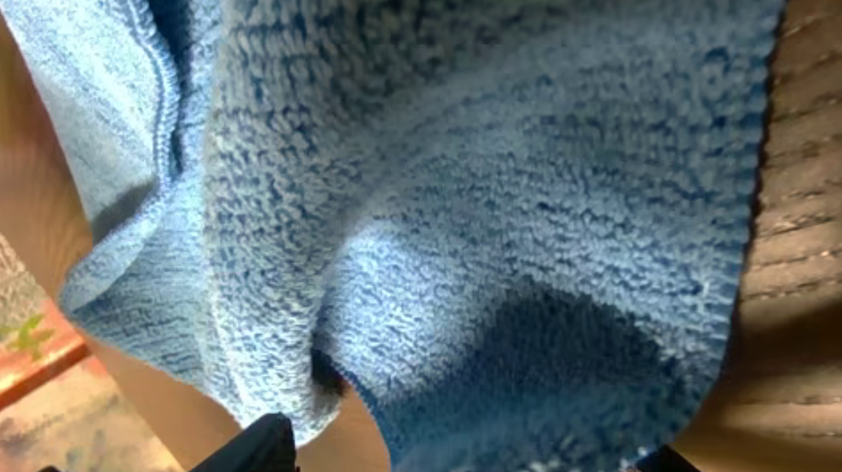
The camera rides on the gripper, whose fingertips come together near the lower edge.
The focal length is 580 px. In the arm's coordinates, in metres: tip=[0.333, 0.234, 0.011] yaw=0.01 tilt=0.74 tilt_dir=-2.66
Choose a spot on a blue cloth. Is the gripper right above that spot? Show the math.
Blue cloth: pixel (409, 128)
Spot straight below the gripper: (461, 436)
Offset right in the image ≈ -0.016 m
Offset up in the image ≈ 0.050 m
Image right, in the arm's axes = (cos(yaw), sin(yaw)) = (cos(0.01), sin(0.01)) = (1.000, 0.010)
Image up, in the arm's axes = (-sin(yaw), cos(yaw)) = (-0.010, 1.000)
Move = offset right · image right + offset up · image up = -0.016 · (1.000, 0.010) + 0.050 · (-0.010, 1.000) = (-0.017, 0.050) m
Target = tip + move = (0.333, 0.234) + (-0.017, 0.050) = (0.316, 0.284) m
Distance to move = √((-0.017)² + 0.050²) = 0.053 m
Lined up (within 0.02 m)? 0.053 ≥ 0.02, so no
